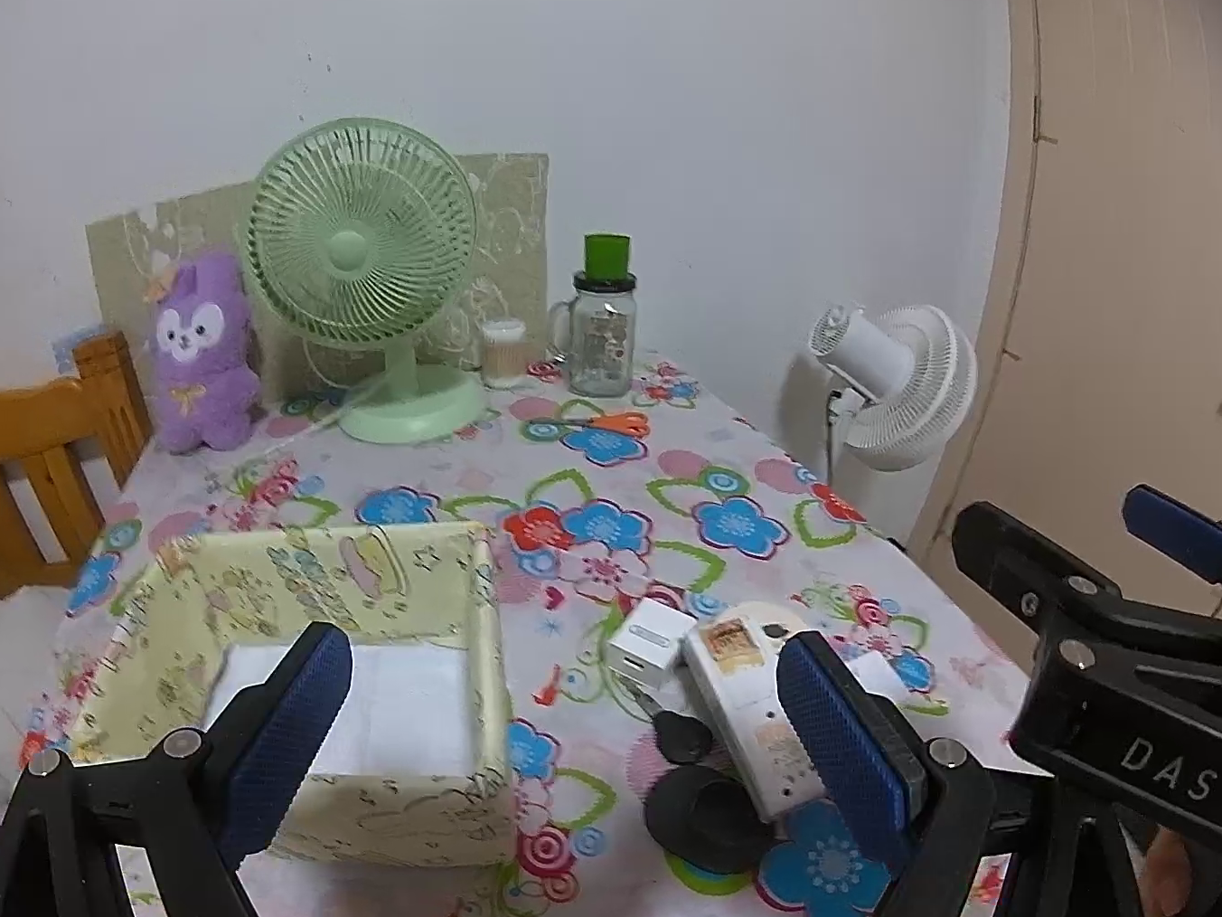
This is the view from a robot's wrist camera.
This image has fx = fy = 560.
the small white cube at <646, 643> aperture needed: 0.040 m
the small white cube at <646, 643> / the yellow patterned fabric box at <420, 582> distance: 0.136 m
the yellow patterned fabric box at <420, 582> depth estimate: 0.300 m
